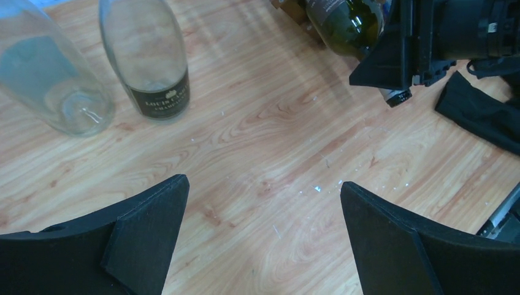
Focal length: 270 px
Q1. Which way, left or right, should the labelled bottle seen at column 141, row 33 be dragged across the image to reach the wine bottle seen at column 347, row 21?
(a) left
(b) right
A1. b

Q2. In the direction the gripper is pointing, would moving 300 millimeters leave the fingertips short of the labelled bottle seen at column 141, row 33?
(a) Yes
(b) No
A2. b

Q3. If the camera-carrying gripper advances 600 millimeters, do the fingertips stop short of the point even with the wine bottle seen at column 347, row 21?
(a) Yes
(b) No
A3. b

